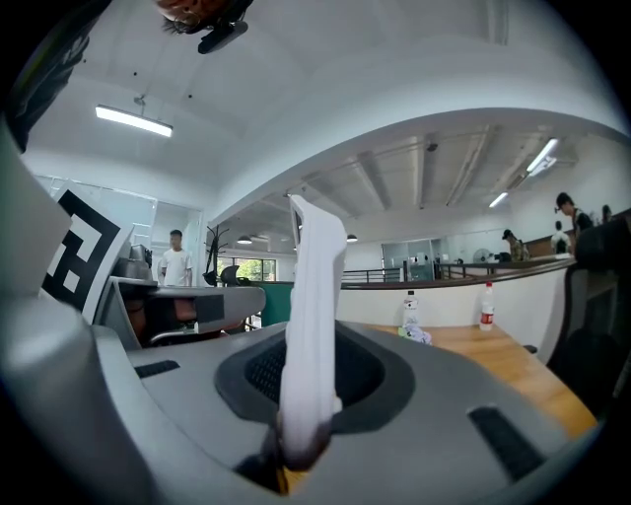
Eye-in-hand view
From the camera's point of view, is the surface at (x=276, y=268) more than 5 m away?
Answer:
yes
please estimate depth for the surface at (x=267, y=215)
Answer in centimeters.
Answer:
Estimated at 515.4 cm.
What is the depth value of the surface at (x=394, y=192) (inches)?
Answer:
The depth is 160.3 in.
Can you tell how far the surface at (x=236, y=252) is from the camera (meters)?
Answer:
Its depth is about 5.344 m.
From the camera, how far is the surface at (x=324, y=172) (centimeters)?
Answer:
About 305.4 cm.
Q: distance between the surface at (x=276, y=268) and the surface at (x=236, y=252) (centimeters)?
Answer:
My estimate is 182.2 cm.
